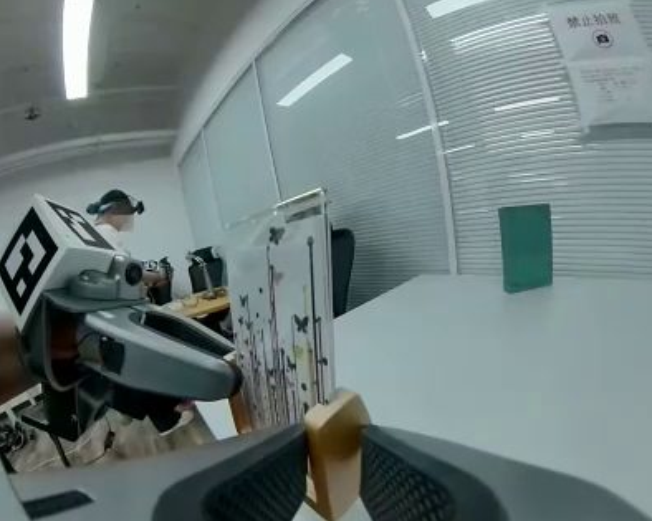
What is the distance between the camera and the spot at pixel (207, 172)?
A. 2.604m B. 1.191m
A
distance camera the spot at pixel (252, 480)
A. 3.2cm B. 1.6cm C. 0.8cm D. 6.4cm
D
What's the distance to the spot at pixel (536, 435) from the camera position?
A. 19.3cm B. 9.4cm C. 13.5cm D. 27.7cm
A
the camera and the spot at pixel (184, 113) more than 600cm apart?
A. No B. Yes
A
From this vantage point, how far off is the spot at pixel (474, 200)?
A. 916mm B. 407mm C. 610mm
A
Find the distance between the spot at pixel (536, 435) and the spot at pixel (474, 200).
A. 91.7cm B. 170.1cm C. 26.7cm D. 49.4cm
A
